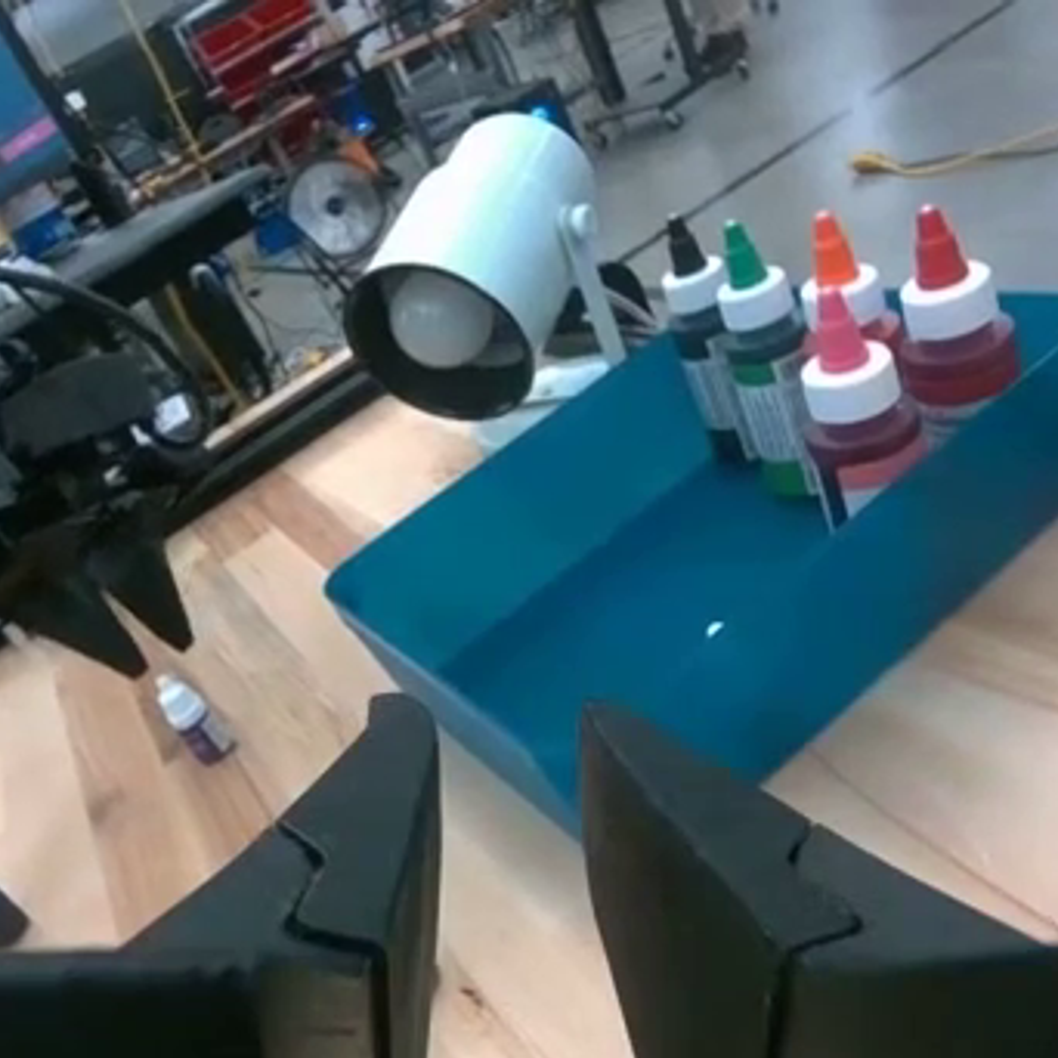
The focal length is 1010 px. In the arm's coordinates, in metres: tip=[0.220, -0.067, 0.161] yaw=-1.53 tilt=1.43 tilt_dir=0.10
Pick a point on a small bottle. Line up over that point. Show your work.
Small bottle: pixel (954, 354)
Going straight down, the gripper lands: below the image
Offset right in the image ≈ 0.142 m
Offset up in the image ≈ 0.235 m
Image right, in the arm's axes = (cos(yaw), sin(yaw)) = (cos(-1.53), sin(-1.53)) = (0.041, -0.999)
Image up, in the arm's axes = (-sin(yaw), cos(yaw)) = (0.999, 0.041)
Move = offset right × image right + offset up × image up = 0.142 × (0.041, -0.999) + 0.235 × (0.999, 0.041) = (0.241, -0.132) m
Target = tip + move = (0.220, -0.067) + (0.241, -0.132) = (0.461, -0.199) m
Distance to move = √(0.241² + (-0.132)²) = 0.275 m
Lined up before moving (within 0.02 m)? 0.275 ≥ 0.02, so no
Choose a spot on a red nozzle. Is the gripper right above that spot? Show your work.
Red nozzle: pixel (836, 338)
Going straight down, the gripper lands: below the image
Offset right in the image ≈ 0.102 m
Offset up in the image ≈ 0.219 m
Image right, in the arm's axes = (cos(yaw), sin(yaw)) = (cos(-1.53), sin(-1.53)) = (0.041, -0.999)
Image up, in the arm's axes = (-sin(yaw), cos(yaw)) = (0.999, 0.041)
Move = offset right × image right + offset up × image up = 0.102 × (0.041, -0.999) + 0.219 × (0.999, 0.041) = (0.223, -0.093) m
Target = tip + move = (0.220, -0.067) + (0.223, -0.093) = (0.443, -0.160) m
Distance to move = √(0.223² + (-0.093)²) = 0.242 m
Lined up (within 0.02 m)? 0.242 ≥ 0.02, so no
